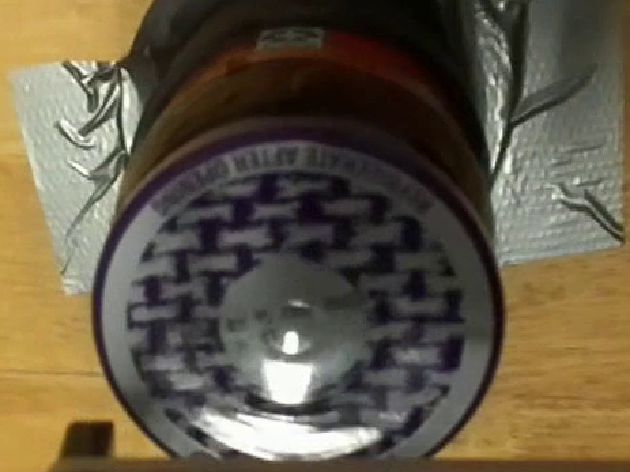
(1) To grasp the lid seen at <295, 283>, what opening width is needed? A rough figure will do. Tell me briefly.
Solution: Around 0.06m, I'd say.
